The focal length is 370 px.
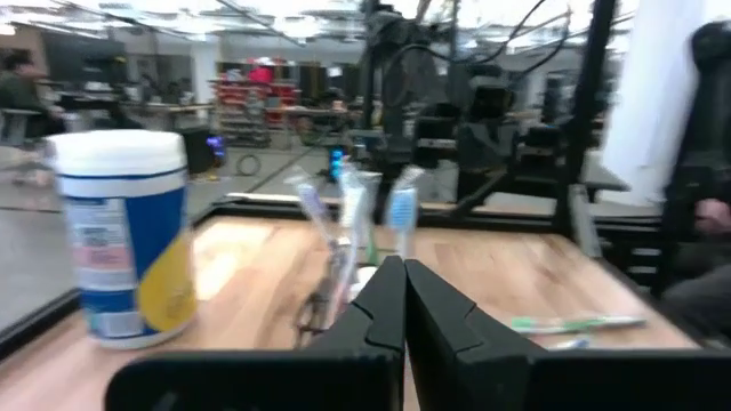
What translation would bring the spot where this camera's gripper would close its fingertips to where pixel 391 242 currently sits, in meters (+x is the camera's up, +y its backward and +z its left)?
(-0.041, -0.547, -0.030)

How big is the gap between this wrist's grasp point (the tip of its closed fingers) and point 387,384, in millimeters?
73

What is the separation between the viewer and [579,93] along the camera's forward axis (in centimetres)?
65.5

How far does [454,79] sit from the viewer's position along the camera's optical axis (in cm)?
52.7

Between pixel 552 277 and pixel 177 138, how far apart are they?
54.4 centimetres

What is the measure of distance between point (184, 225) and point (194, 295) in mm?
89

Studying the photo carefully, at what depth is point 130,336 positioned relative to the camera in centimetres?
37.2

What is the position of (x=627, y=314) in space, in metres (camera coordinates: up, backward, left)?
(-0.138, -0.475, -0.336)

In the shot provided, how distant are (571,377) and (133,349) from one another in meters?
0.45

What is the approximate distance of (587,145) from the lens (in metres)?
0.68

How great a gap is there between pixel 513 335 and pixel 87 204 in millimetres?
387

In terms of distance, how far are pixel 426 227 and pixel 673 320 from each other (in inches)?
16.14

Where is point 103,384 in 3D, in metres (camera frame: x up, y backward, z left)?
(-0.162, -0.336, 0.244)

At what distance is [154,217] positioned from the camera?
0.35 metres

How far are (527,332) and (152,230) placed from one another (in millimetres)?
422

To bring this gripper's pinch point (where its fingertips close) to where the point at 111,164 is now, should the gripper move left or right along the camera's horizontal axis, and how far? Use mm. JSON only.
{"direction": "left", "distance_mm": 238}

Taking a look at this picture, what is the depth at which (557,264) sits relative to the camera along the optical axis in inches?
23.99

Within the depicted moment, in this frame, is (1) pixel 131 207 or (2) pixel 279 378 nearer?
(2) pixel 279 378

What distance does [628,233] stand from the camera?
28.30 inches

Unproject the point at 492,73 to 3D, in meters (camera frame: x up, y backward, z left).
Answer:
(0.179, -0.488, -0.165)

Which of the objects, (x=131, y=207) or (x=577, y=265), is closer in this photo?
(x=131, y=207)

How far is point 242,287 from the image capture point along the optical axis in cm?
50.7

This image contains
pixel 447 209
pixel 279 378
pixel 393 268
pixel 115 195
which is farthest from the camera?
pixel 447 209

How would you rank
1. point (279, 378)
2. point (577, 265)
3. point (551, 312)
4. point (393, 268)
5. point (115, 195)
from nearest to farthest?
1. point (279, 378)
2. point (393, 268)
3. point (115, 195)
4. point (551, 312)
5. point (577, 265)

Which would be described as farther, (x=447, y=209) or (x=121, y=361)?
(x=447, y=209)

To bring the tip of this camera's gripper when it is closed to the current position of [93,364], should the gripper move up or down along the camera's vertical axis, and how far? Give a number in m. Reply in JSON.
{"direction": "down", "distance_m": 0.134}

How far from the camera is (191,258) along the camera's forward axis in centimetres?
40.8
